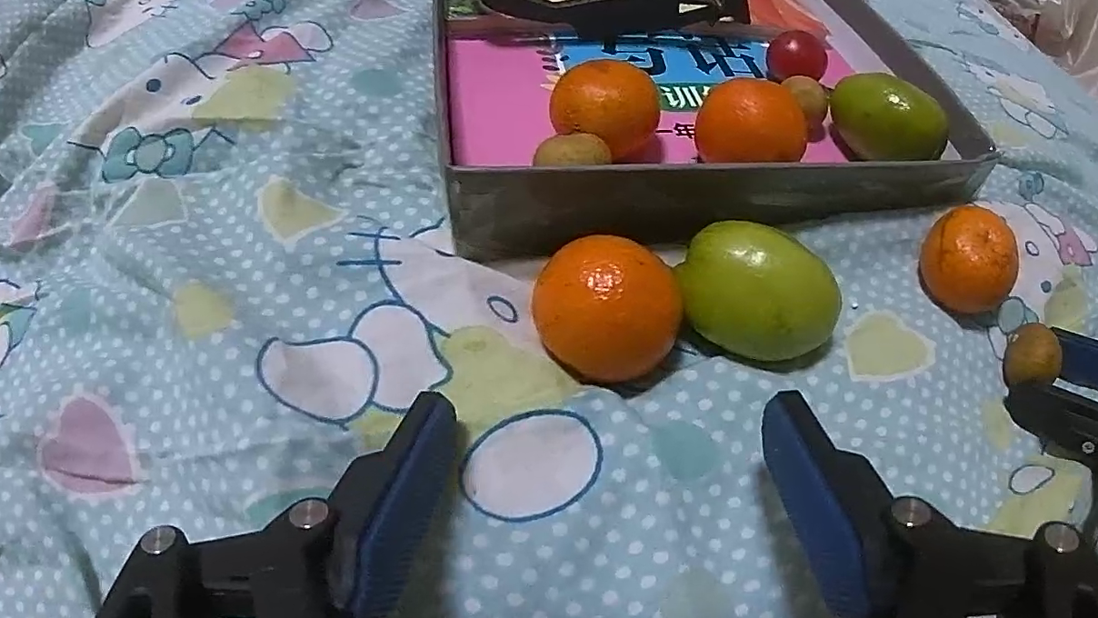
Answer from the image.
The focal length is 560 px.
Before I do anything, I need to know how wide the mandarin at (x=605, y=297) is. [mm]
39 mm
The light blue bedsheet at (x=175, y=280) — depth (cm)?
11.6 cm
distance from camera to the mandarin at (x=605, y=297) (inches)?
5.4 in
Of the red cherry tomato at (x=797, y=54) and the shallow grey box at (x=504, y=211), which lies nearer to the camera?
the shallow grey box
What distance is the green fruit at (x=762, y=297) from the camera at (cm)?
14.7 cm
